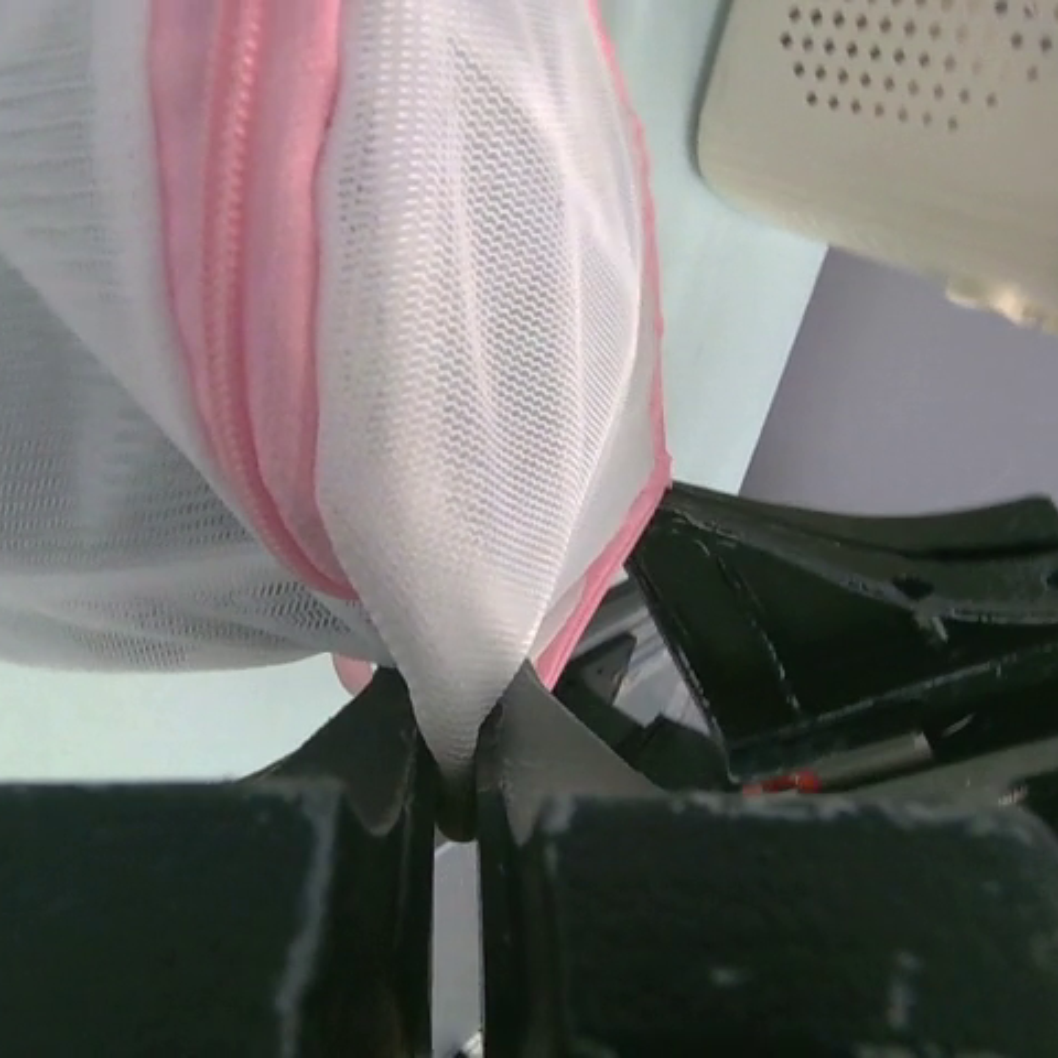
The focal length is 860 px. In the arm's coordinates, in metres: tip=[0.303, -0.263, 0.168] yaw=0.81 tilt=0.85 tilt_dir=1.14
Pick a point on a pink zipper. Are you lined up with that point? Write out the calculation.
Pink zipper: pixel (230, 287)
Where the gripper would land, going straight down: (39, 371)
Error right in the image ≈ -0.021 m, after correcting for the viewing angle (in raw pixels, the point is right of the landing spot)
Error up in the image ≈ 0.064 m
Image right, in the arm's axes = (cos(yaw), sin(yaw)) = (cos(0.81), sin(0.81)) = (0.689, 0.724)
Image up, in the arm's axes = (-sin(yaw), cos(yaw)) = (-0.724, 0.689)
Move = error right * image right + error up * image up = -0.021 * (0.689, 0.724) + 0.064 * (-0.724, 0.689) = (-0.061, 0.029) m
Target = tip + move = (0.303, -0.263) + (-0.061, 0.029) = (0.242, -0.234) m
Distance to move = sqrt((-0.061)^2 + 0.029^2) = 0.068 m
Lined up (within 0.02 m)? 0.068 >= 0.02, so no
